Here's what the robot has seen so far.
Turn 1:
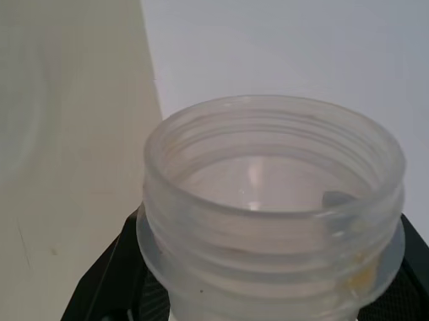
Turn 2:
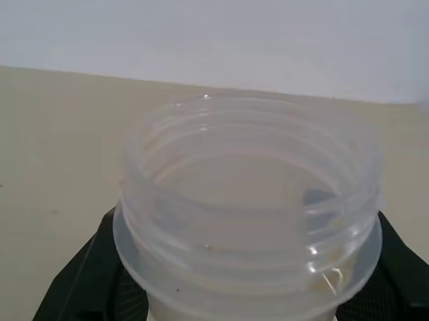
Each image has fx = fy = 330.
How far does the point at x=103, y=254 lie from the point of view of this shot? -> 2.6 in.
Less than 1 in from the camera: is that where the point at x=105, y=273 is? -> Nope.
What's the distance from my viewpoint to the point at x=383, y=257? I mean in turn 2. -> 2.5 in.
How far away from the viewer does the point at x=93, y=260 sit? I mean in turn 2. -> 2.6 in.
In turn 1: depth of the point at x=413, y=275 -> 2.5 in.
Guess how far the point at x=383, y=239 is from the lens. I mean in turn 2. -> 2.7 in.
